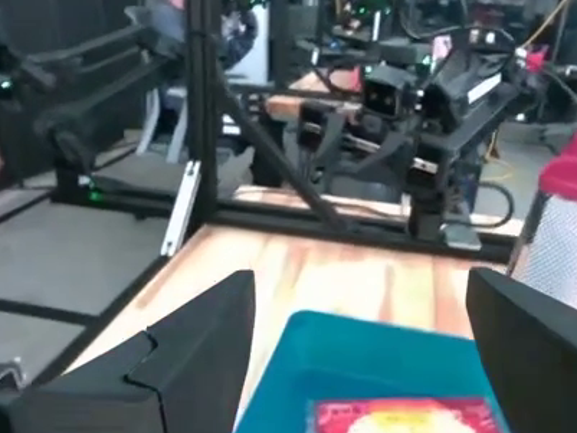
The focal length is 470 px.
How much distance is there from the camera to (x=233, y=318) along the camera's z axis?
87 millimetres

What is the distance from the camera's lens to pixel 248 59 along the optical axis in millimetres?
2120

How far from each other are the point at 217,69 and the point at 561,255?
50.8cm

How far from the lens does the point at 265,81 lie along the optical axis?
1.952 meters

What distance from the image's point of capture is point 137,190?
0.851 metres

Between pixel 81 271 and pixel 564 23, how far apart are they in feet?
13.521

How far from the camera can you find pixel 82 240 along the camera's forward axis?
2.398m

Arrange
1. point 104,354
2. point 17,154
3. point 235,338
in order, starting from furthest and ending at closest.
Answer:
point 17,154 → point 235,338 → point 104,354

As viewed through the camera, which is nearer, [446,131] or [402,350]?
[402,350]

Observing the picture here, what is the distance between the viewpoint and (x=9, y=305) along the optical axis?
192.3 cm

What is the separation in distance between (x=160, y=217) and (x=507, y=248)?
22.24 inches

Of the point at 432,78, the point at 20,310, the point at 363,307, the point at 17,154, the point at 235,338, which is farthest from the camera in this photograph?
the point at 17,154

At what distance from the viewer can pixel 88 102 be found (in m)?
0.805

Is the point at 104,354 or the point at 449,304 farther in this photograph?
the point at 449,304

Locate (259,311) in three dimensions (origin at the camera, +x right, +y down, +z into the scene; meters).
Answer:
(-0.033, 0.116, 0.577)

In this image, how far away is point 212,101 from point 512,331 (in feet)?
2.185

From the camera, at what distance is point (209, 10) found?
0.652 m

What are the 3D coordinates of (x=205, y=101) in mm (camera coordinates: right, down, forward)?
(-120, -169, 699)

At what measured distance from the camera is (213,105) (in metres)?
0.707

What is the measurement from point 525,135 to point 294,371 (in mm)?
4455

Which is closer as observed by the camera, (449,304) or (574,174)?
(574,174)

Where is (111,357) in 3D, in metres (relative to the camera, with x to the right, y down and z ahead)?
(-0.025, 0.020, 0.068)

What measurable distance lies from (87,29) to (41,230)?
1.532m
